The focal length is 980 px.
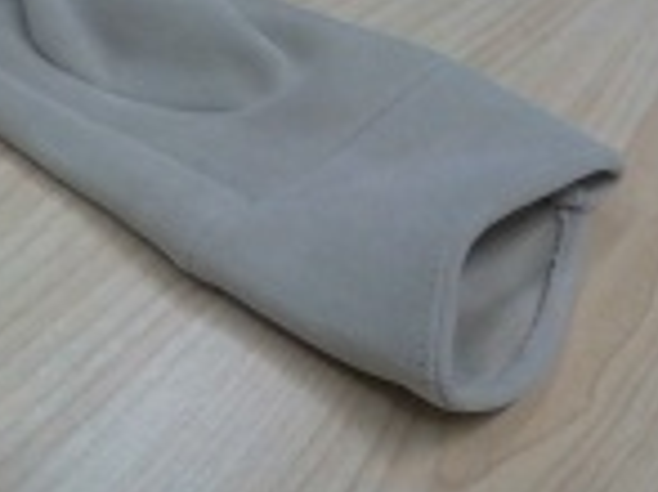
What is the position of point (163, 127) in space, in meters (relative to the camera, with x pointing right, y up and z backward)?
(-0.037, 0.026, -0.217)

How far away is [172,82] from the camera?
230 millimetres

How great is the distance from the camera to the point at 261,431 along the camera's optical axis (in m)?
0.160

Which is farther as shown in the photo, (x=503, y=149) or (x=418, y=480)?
(x=503, y=149)

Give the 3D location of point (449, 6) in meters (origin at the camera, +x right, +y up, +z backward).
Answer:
(0.032, 0.064, -0.270)

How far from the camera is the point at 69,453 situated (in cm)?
15.3

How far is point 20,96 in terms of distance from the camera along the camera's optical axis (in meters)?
0.217

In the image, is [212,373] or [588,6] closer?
[212,373]

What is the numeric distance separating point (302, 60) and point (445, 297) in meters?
0.088

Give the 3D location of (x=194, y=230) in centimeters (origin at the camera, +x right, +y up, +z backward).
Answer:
(-2.6, 0.3, -19.0)

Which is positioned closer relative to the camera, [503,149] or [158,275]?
[158,275]

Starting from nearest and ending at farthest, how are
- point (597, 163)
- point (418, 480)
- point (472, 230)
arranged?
1. point (418, 480)
2. point (472, 230)
3. point (597, 163)

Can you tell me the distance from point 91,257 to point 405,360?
0.214ft

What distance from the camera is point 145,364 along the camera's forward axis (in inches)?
6.61

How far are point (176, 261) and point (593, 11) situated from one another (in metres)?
0.152

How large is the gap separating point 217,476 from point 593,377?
0.233 ft

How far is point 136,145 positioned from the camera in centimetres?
20.9

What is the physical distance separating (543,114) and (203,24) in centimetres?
8.3

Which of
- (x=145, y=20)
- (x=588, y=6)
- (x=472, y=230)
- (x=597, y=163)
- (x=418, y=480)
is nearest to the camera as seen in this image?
(x=418, y=480)

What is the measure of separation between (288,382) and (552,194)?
74 millimetres

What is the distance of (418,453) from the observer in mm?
160

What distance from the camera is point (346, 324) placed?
0.171 metres

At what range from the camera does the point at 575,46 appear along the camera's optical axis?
0.262 m
